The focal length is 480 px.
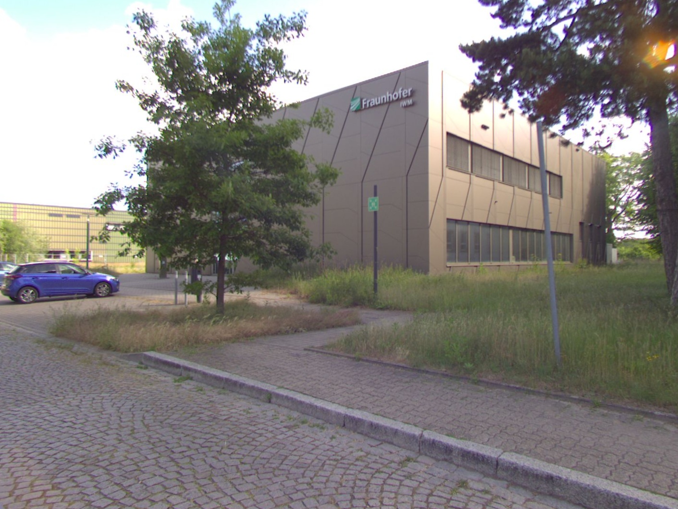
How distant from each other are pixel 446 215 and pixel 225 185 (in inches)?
602

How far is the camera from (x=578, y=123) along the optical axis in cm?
861

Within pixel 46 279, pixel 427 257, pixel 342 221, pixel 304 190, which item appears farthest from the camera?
pixel 342 221

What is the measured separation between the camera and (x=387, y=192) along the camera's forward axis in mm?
22832

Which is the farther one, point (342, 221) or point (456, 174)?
point (342, 221)

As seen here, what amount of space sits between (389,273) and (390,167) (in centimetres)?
625

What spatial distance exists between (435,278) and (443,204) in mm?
4588

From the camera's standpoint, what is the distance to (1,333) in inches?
423

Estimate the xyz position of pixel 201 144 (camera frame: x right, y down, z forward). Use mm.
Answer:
(-2544, -1993, 8900)

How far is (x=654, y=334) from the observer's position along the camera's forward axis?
6283 millimetres

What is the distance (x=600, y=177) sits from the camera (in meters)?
42.2

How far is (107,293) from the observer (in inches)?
777

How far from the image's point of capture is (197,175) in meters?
9.29

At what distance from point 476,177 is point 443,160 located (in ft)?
11.4

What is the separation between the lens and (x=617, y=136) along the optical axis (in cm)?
847

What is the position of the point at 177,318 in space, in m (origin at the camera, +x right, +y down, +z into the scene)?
(-3.94, 1.51, 11.79)

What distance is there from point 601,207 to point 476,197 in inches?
930

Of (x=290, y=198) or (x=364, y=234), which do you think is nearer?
(x=290, y=198)

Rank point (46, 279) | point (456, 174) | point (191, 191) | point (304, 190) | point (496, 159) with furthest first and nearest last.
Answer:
point (496, 159) > point (456, 174) > point (46, 279) > point (304, 190) > point (191, 191)

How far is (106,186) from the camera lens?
950cm

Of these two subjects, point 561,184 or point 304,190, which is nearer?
point 304,190

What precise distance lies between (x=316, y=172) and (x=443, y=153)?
1323 centimetres

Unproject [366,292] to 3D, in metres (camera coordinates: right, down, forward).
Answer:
(0.84, 1.11, 14.50)
